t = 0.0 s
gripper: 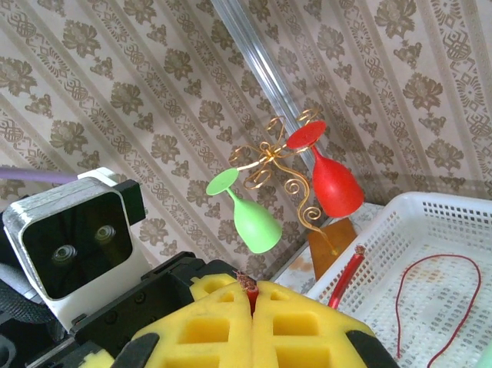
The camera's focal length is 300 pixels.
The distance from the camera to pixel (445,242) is 22.7 in.
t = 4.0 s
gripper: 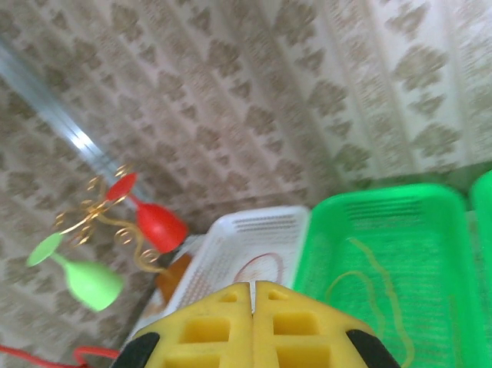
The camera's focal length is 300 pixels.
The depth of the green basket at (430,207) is 20.5 in.
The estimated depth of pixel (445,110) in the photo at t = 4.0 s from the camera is 18.2 in.
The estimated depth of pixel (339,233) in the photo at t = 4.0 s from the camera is 24.8 in.
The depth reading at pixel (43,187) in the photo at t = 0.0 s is 23.2 in.
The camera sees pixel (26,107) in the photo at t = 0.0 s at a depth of 22.1 in.
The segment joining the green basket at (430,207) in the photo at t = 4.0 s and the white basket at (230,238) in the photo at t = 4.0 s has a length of 17.5 in.
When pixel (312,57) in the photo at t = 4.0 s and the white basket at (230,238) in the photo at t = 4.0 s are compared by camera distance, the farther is the white basket at (230,238) in the photo at t = 4.0 s.
